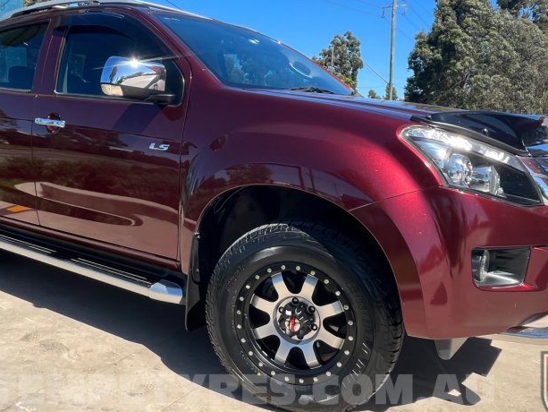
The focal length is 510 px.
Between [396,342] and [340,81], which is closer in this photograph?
[396,342]

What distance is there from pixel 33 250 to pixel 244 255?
1801 millimetres

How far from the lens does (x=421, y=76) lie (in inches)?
1248

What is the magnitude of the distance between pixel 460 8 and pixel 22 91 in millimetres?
30876

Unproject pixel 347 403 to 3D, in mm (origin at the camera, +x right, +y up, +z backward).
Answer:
(320, -868, -2273)

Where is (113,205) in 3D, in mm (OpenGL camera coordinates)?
(-932, 3, -2881)

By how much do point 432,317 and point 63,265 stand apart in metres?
2.21

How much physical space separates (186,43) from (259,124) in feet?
2.75

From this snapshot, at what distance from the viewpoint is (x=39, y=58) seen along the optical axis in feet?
11.0

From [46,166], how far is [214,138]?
4.41 ft

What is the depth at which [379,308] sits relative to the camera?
2.14 m

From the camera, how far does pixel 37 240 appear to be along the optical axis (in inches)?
140

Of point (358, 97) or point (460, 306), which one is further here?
point (358, 97)

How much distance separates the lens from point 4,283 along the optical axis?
4100 mm

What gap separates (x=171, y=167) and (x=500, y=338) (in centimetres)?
171

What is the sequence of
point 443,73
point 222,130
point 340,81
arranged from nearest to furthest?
point 222,130 → point 340,81 → point 443,73

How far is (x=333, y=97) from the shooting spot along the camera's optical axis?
262 centimetres

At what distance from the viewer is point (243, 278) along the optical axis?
7.80 feet

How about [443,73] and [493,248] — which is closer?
[493,248]

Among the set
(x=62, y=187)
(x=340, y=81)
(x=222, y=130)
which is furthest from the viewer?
(x=340, y=81)

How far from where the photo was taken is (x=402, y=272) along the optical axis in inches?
81.5

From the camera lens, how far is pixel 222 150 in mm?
2436

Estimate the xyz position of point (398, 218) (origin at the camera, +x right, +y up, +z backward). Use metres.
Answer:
(0.49, -0.05, -2.04)
